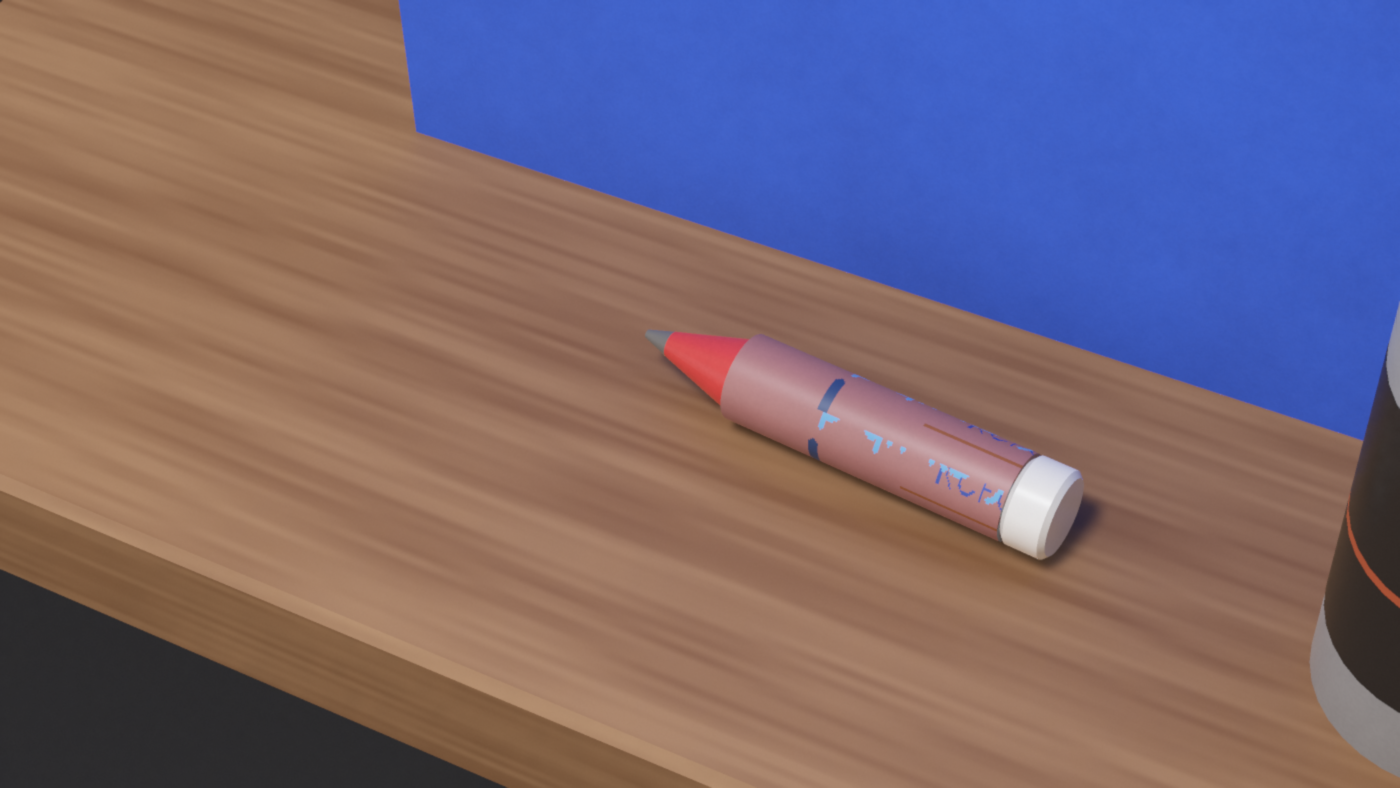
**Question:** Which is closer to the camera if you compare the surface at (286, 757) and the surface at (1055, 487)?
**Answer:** surface at (1055, 487)

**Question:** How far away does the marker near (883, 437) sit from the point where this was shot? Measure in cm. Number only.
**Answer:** 42.7

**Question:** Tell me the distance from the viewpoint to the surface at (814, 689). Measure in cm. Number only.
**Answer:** 40.8

